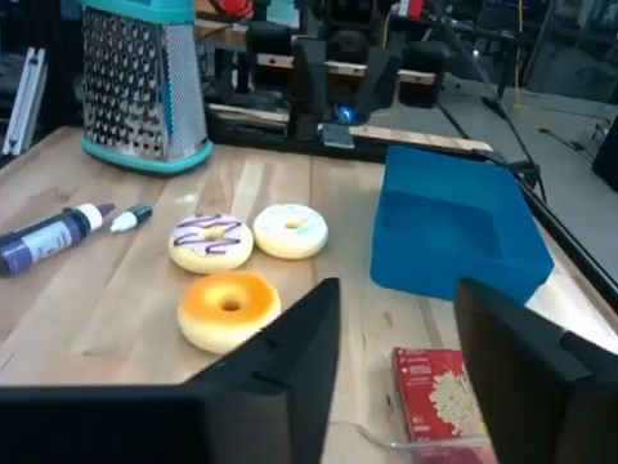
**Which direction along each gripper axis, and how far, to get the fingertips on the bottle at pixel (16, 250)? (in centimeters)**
30.9 left; 8.5 down; 22.6 forward

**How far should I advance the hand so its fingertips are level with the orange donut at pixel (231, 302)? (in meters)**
0.217

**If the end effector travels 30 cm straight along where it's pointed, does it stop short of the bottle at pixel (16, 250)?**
no

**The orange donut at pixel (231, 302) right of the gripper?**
no

